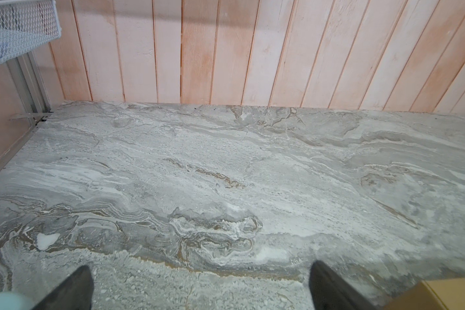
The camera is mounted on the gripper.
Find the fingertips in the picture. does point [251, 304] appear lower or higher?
lower

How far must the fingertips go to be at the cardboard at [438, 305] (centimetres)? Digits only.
18.2

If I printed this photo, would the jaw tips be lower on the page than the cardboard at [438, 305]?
no

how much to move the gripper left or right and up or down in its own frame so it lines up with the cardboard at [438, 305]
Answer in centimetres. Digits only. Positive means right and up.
(16.5, -7.2)

